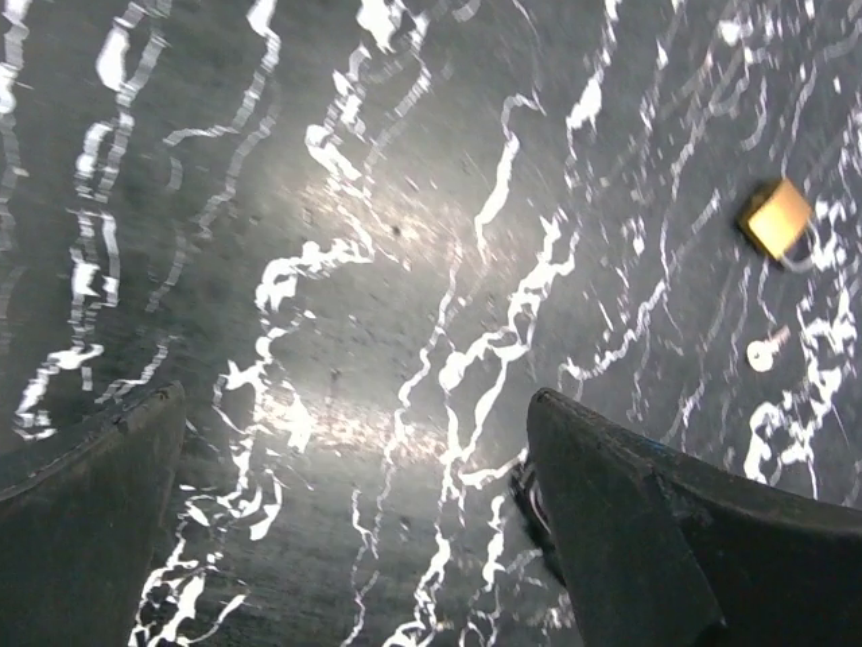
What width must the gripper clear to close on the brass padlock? Roughly 3.7 centimeters.
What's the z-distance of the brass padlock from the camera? Roughly 33.6 centimeters from the viewpoint.
